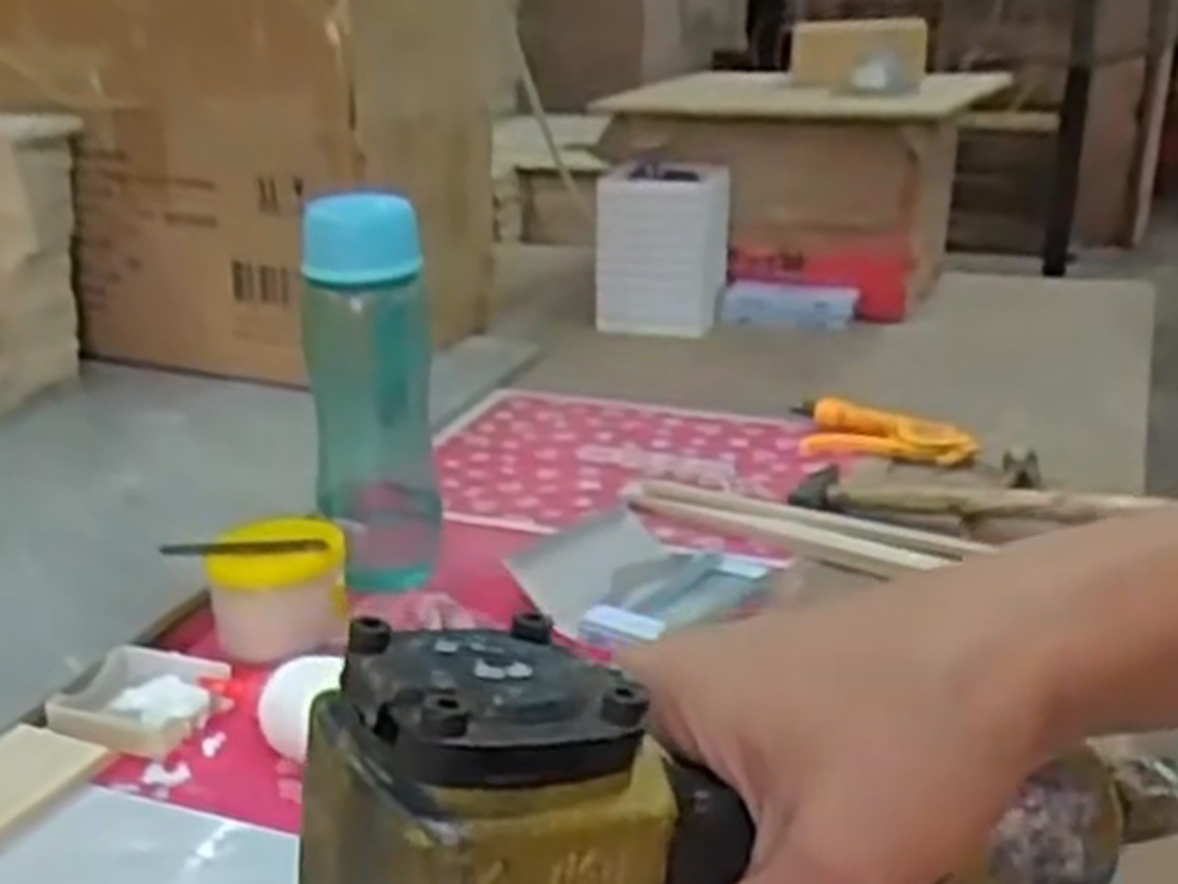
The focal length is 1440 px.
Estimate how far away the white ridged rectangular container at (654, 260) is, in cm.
144.5
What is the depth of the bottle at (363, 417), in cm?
87.4
